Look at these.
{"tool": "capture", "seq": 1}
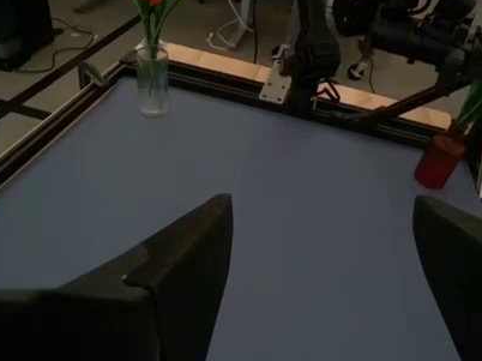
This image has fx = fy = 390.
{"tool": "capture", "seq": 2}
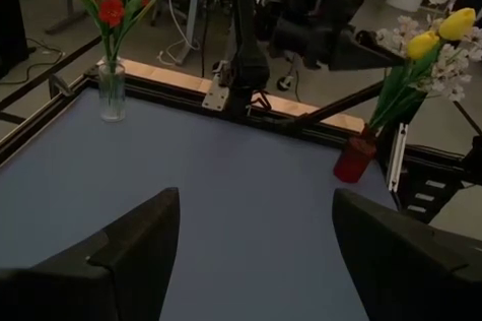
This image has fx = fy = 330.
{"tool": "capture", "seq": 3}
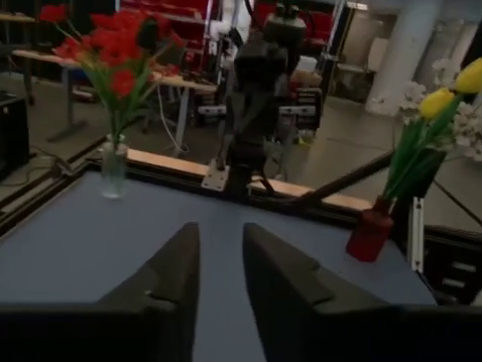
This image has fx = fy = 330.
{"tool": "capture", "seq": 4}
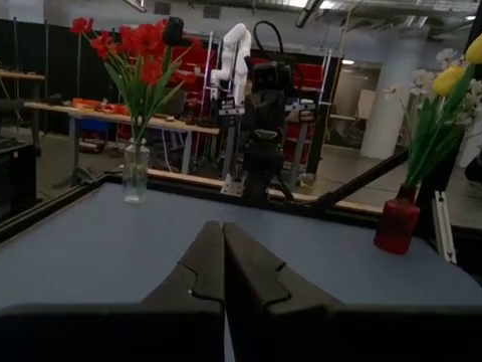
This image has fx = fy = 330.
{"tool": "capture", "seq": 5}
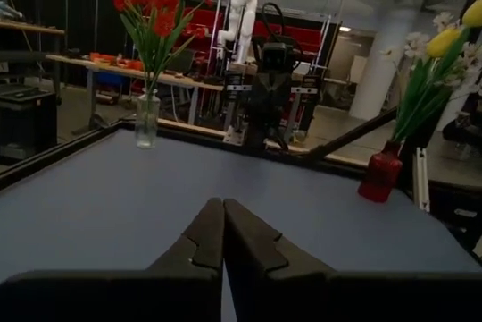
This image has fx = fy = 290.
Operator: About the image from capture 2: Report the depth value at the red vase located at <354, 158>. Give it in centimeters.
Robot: Approximately 66.2 centimetres.
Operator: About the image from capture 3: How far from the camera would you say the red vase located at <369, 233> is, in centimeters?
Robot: It's about 60.3 centimetres away.
